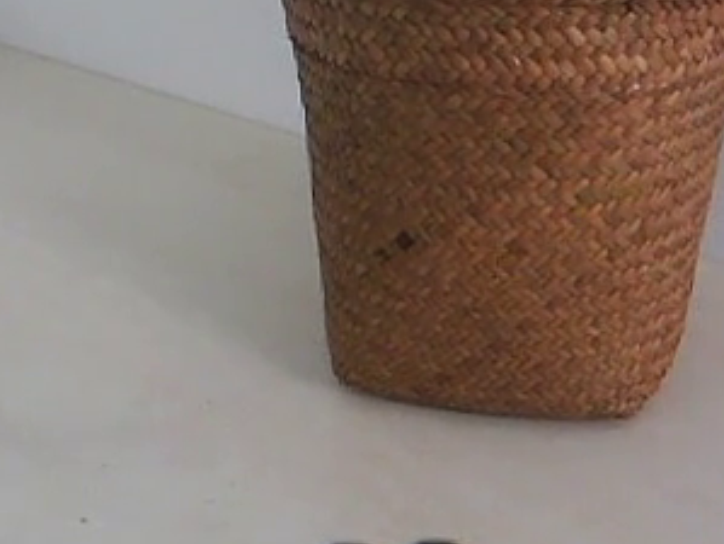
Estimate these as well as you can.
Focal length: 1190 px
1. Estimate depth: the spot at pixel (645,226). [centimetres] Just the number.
54.3
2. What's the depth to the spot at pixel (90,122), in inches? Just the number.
39.0
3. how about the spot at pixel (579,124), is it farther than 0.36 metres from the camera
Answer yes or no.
Yes
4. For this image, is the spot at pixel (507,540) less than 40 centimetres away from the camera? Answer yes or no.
No
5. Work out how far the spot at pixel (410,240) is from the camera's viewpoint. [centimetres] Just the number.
55.6
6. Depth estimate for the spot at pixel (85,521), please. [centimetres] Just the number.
54.5
